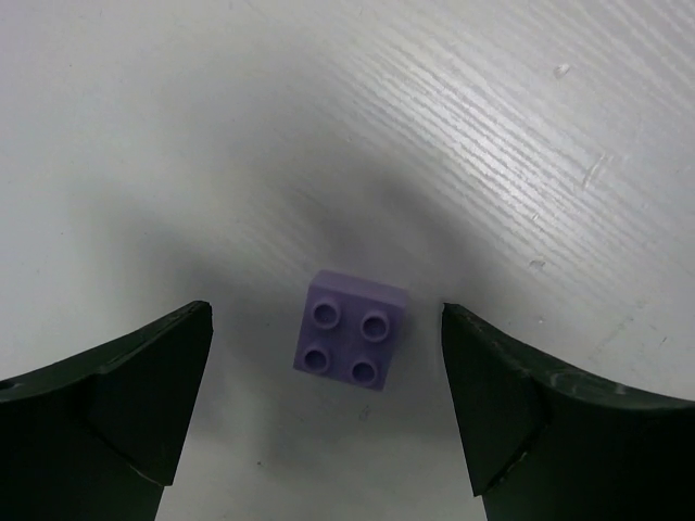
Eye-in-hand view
What is the depth value of point [247, 325]?
16.4 cm.
If I'm looking through this camera, how far away is point [462, 432]?
12.4 cm.
Point [340, 161] — depth?
14.5 cm.
Could you tell me how far apart point [462, 432] and point [442, 86] really are?
10.7 cm.
